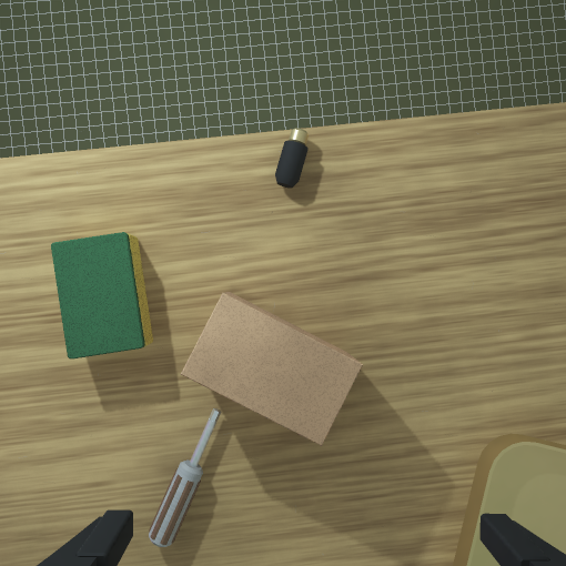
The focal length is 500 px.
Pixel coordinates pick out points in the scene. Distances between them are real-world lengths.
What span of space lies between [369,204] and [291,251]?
8.3 centimetres

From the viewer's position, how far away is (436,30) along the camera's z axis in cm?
109.5

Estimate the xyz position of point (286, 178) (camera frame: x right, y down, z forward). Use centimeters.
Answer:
(0.3, -9.2, 44.1)

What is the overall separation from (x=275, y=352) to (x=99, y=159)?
24.2 cm

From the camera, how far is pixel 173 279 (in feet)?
1.498

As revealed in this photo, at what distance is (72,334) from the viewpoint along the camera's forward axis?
415 millimetres

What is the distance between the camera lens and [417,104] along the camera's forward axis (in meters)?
1.091

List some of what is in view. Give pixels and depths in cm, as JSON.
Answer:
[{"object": "plug", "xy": [292, 159], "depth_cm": 44.0}, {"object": "screwdriver", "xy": [181, 492], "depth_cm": 43.3}, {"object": "sponge", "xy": [101, 294], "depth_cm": 41.6}, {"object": "box", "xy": [272, 367], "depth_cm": 38.1}]

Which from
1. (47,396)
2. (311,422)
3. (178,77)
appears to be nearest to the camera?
(311,422)

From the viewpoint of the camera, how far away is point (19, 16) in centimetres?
106.0

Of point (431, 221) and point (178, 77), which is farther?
point (178, 77)

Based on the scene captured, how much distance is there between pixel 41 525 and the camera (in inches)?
17.72

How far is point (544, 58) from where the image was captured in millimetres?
1103

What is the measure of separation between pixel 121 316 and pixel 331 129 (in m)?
0.250

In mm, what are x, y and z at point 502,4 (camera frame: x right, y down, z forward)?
(476, -604, 1101)

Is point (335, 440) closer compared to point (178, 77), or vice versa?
point (335, 440)

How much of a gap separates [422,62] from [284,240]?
2.704 feet

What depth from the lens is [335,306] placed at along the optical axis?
1.517 ft
